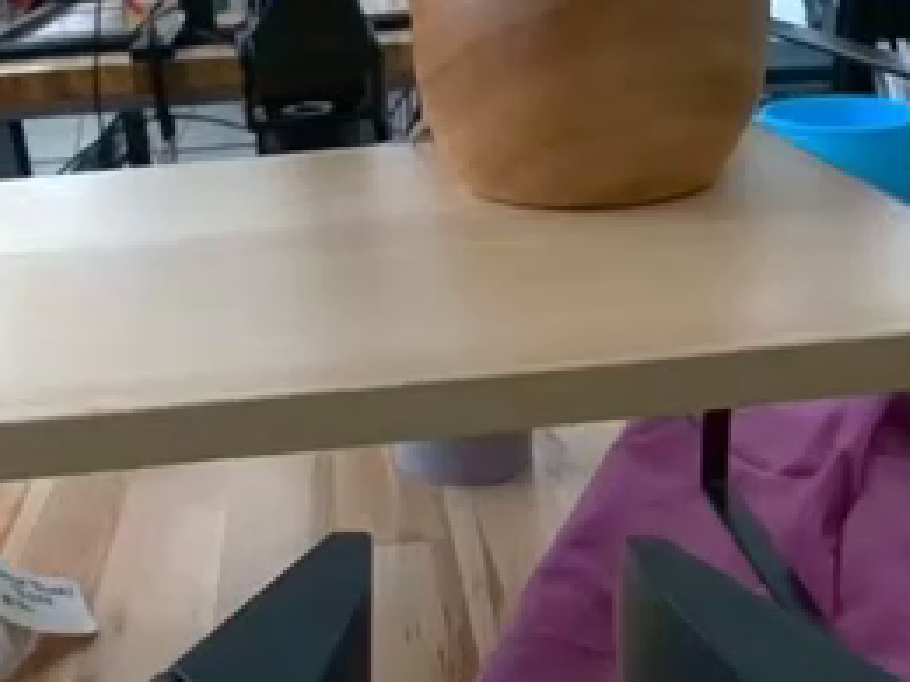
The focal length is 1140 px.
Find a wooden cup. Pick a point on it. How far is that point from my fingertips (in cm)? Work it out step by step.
Where the fingertips would meet: at (514, 593), depth ≈ 11.0 cm
Wooden cup: at (586, 57), depth ≈ 27.0 cm
Ahead = object depth - fingertip depth = 27.0 - 11.0 = 16.0 cm
Right of the fingertips ≈ 3.2 cm
Down from the fingertips ≈ -10.0 cm
Total distance = sqrt(ahead^2 + right^2 + down^2) = sqrt(16.0^2 + 3.2^2 + (-10.0)^2) = 19.1 cm
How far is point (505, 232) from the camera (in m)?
0.286
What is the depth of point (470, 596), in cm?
39.2
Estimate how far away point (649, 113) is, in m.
0.278
